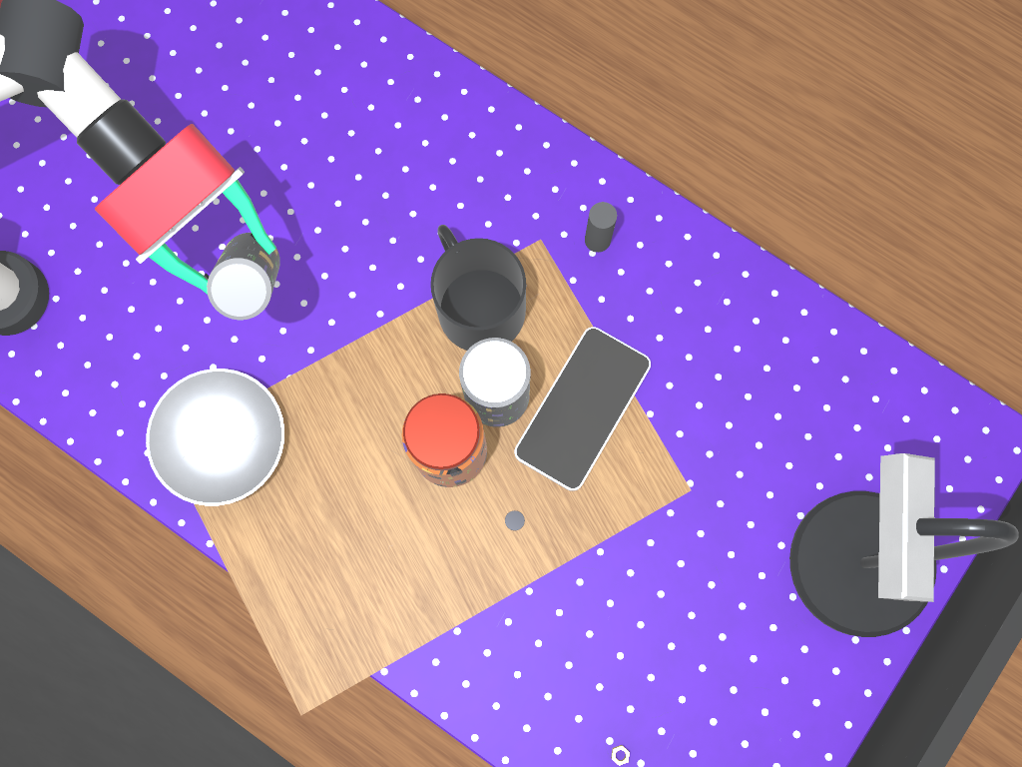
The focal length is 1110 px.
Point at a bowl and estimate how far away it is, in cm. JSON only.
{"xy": [215, 436], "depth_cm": 112.9}
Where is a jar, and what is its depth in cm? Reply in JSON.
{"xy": [445, 439], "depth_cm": 99.4}
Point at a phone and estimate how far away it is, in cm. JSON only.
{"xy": [582, 408], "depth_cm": 112.7}
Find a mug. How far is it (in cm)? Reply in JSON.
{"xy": [478, 290], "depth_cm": 115.7}
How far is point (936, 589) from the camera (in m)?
1.098
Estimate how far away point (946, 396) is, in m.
1.136
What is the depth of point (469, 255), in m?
1.108
